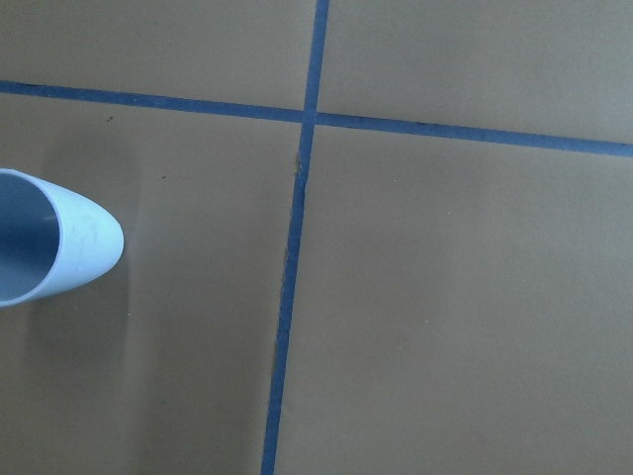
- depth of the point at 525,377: 13.9 in
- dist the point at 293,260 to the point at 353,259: 1.9 in
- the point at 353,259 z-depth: 14.2 in
